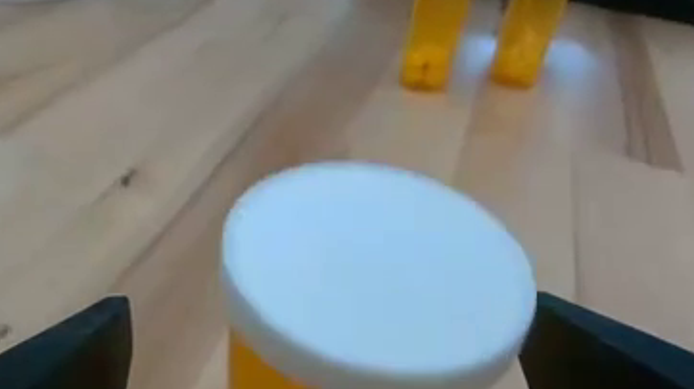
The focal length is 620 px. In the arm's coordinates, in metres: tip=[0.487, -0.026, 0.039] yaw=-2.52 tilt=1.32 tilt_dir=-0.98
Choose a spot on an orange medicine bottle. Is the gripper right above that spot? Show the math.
Orange medicine bottle: at (372, 366)
Spot straight below the gripper: (324, 323)
Error right in the image ≈ 0.000 m
Error up in the image ≈ -0.029 m
Image right, in the arm's axes = (cos(yaw), sin(yaw)) = (cos(-2.52), sin(-2.52)) = (-0.813, -0.582)
Image up, in the arm's axes = (-sin(yaw), cos(yaw)) = (0.582, -0.813)
Move = error right × image right + error up × image up = 0.000 × (-0.813, -0.582) + (-0.029) × (0.582, -0.813) = (-0.017, 0.024) m
New position = tip + move = (0.487, -0.026) + (-0.017, 0.024) = (0.470, -0.002) m
Length of the move = √((-0.017)² + 0.024²) = 0.029 m
Lined up (within 0.02 m)? 0.029 ≥ 0.02, so no
